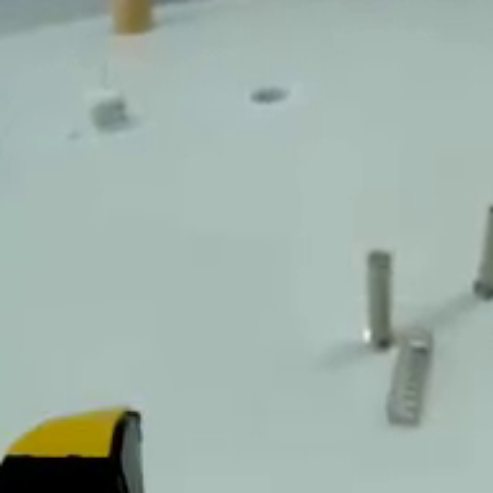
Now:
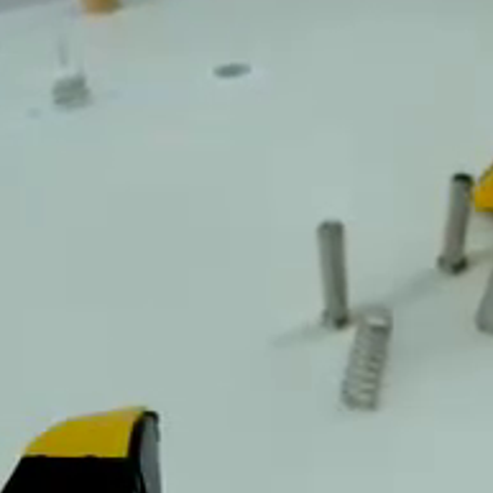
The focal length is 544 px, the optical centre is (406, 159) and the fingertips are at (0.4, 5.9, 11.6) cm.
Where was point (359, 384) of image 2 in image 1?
[402, 403]
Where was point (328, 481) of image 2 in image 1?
[371, 492]
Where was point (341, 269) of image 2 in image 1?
[386, 296]
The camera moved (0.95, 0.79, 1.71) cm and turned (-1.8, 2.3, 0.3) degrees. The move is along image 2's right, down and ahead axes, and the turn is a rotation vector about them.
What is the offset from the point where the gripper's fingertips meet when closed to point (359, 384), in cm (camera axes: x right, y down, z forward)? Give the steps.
Match in image 1: (402, 403)
Lens distortion: too large to triangulate
Estimated depth ~ 22.5 cm
Right of the camera ~ -2.1 cm
Down from the camera ~ 10.0 cm
From the fingertips = (right, down, depth) - fingertips = (-2.1, 10.0, 22.5) - (0.4, 5.9, 11.6) = (-2.5, 4.1, 10.9) cm
Would closing now pinch that exact spot? no
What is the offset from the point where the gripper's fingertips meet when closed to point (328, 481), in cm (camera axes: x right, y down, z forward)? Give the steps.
Match in image 1: (371, 492)
Lens distortion: too large to triangulate
Estimated depth ~ 18.6 cm
Right of the camera ~ -3.1 cm
Down from the camera ~ 12.7 cm
From the fingertips = (right, down, depth) - fingertips = (-3.1, 12.7, 18.6) - (0.4, 5.9, 11.6) = (-3.5, 6.8, 7.0) cm
Would closing now pinch that exact spot? no
